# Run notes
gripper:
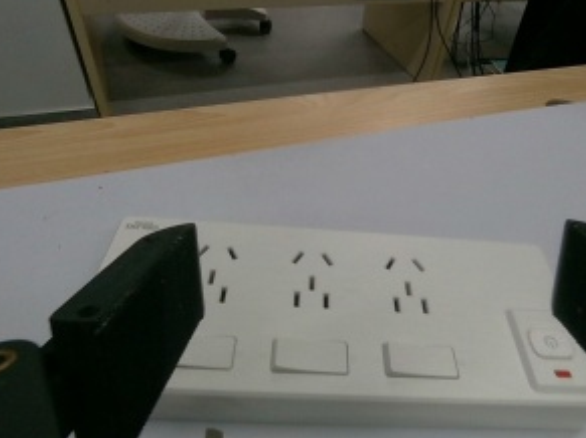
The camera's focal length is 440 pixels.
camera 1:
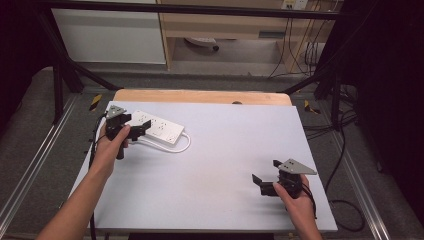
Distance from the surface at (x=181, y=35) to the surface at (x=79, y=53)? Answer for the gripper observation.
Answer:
about 49 cm
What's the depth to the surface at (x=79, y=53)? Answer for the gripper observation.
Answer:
about 125 cm
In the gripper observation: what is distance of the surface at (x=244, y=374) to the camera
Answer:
about 16 cm
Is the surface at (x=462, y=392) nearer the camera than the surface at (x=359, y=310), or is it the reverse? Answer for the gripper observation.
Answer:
the surface at (x=462, y=392)
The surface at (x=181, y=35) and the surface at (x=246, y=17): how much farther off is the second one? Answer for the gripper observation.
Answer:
about 29 cm
